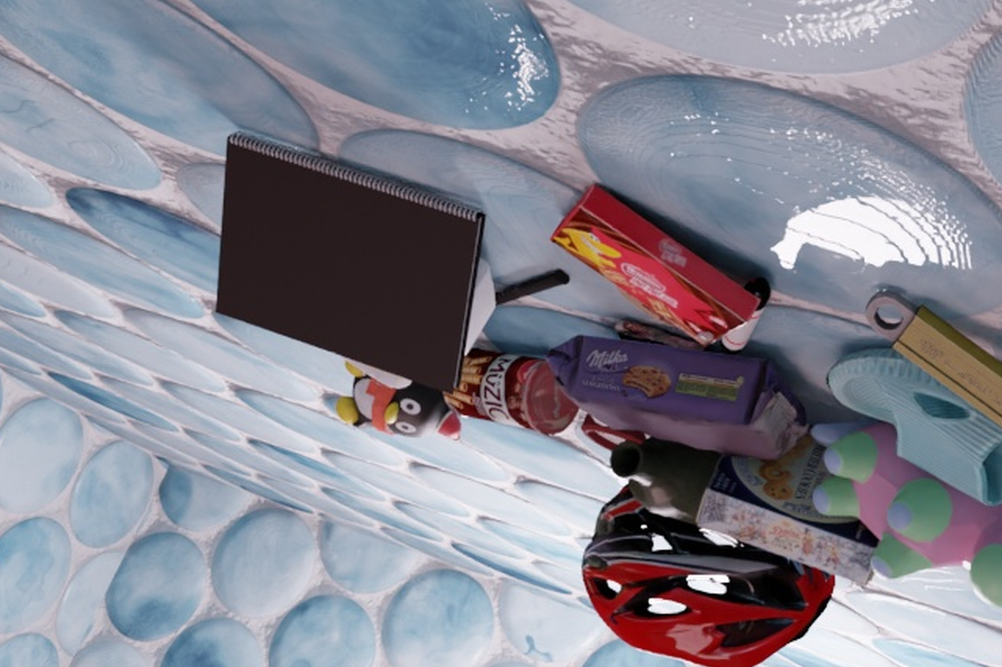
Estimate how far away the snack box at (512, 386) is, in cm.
135.1
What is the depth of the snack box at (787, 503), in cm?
116.9
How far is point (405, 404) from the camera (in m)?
1.42
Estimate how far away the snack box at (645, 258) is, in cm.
95.5
